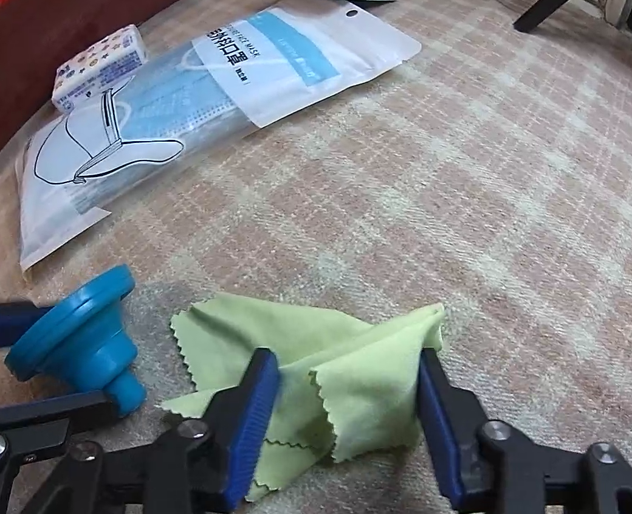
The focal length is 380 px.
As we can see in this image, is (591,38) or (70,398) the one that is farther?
(591,38)

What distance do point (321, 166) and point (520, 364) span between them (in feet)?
0.385

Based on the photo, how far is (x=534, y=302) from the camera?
127 millimetres

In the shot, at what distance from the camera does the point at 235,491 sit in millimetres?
66

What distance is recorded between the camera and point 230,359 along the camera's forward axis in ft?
0.429

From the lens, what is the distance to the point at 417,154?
0.538 ft

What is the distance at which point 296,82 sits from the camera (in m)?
0.178

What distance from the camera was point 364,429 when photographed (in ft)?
0.329

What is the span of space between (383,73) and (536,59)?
0.112m

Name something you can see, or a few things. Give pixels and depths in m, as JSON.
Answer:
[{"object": "cloth", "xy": [341, 375], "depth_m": 0.097}]

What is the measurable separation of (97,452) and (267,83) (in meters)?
0.175

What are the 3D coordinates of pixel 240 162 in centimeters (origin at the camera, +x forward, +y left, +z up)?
(17.4, 3.6, 4.5)

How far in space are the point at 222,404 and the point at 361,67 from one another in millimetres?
172

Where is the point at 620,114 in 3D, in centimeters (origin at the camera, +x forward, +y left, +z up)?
(16.7, -19.1, 9.2)

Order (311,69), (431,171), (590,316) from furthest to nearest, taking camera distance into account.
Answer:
(311,69)
(431,171)
(590,316)

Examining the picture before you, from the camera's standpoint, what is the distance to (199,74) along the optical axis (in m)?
0.181

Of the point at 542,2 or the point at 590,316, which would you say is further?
the point at 542,2

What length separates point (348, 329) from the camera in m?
0.126
